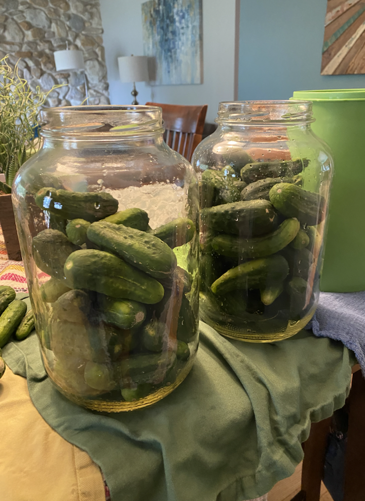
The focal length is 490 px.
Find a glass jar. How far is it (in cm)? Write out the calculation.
Location: (111, 255)
Edges: (96, 108), (126, 408)
Size in pixels = sqrt((126 - 96)^2 + (408 - 108)^2) = 301 px
Actual size ≈ 26.5 cm
Depth = focal length * actual size / size in pixels = 490 * 26.5 / 301 = 43.1 cm
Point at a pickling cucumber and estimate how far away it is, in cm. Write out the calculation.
Location: (256, 242)
Edges: (215, 251), (297, 232)
Size in pixels = sqrt((297 - 215)^2 + (251 - 232)^2) = 84 px
Actual size ≈ 8.6 cm
Depth = focal length * actual size / size in pixels = 490 * 8.6 / 84 = 50.2 cm
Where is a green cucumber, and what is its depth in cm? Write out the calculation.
Location: (111, 277)
Edges: (65, 262), (162, 294)
Size in pixels = sqrt((162 - 65)^2 + (294 - 262)^2) = 102 px
Actual size ≈ 8.4 cm
Depth = focal length * actual size / size in pixels = 490 * 8.4 / 102 = 40.4 cm
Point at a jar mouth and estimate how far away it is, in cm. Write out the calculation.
Location: (101, 122)
Edges: (40, 124), (161, 120)
Size in pixels = sqrt((161 - 40)^2 + (124 - 120)^2) = 121 px
Actual size ≈ 10.6 cm
Depth = focal length * actual size / size in pixels = 490 * 10.6 / 121 = 42.9 cm
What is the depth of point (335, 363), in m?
0.533
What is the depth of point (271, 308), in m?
0.522
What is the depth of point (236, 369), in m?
0.494
